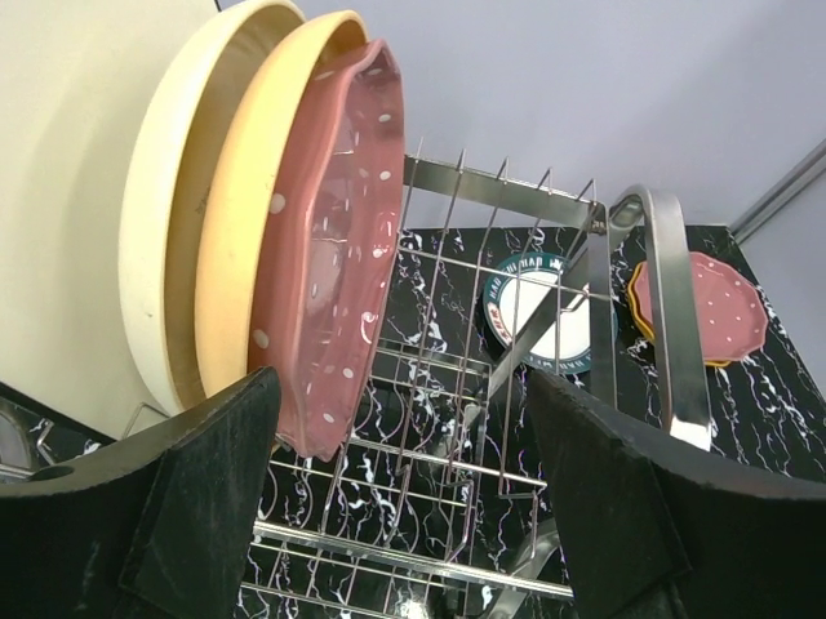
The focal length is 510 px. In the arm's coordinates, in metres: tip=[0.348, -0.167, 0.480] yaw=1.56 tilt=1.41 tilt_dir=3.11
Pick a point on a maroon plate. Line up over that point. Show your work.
Maroon plate: at (338, 244)
Spot straight below the gripper: (341, 550)
Error right in the picture ≈ -0.027 m
Error up in the picture ≈ 0.125 m
Picture right, in the arm's axes = (cos(yaw), sin(yaw)) = (cos(1.56), sin(1.56)) = (0.011, 1.000)
Picture up, in the arm's axes = (-sin(yaw), cos(yaw)) = (-1.000, 0.011)
Move = error right × picture right + error up × picture up = -0.027 × (0.011, 1.000) + 0.125 × (-1.000, 0.011) = (-0.125, -0.026) m
Goal = tip + move = (0.348, -0.167) + (-0.125, -0.026) = (0.223, -0.193) m
Length of the move = √((-0.125)² + (-0.026)²) = 0.128 m
Lined up before the move (within 0.02 m)? 0.128 ≥ 0.02, so no
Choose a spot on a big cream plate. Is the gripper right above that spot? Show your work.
Big cream plate: at (66, 194)
Spot straight below the gripper: (341, 550)
Error right in the picture ≈ -0.130 m
Error up in the picture ≈ 0.077 m
Picture right, in the arm's axes = (cos(yaw), sin(yaw)) = (cos(1.56), sin(1.56)) = (0.011, 1.000)
Picture up, in the arm's axes = (-sin(yaw), cos(yaw)) = (-1.000, 0.011)
Move = error right × picture right + error up × picture up = -0.130 × (0.011, 1.000) + 0.077 × (-1.000, 0.011) = (-0.078, -0.129) m
Goal = tip + move = (0.348, -0.167) + (-0.078, -0.129) = (0.270, -0.296) m
Length of the move = √((-0.078)² + (-0.129)²) = 0.151 m
Lined up (within 0.02 m)? 0.151 ≥ 0.02, so no
